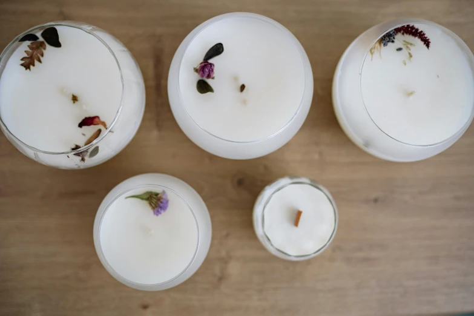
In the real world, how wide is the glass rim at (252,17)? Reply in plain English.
11.3 cm wide.

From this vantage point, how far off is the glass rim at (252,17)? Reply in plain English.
The camera is 45.7 cm from the glass rim at (252,17).

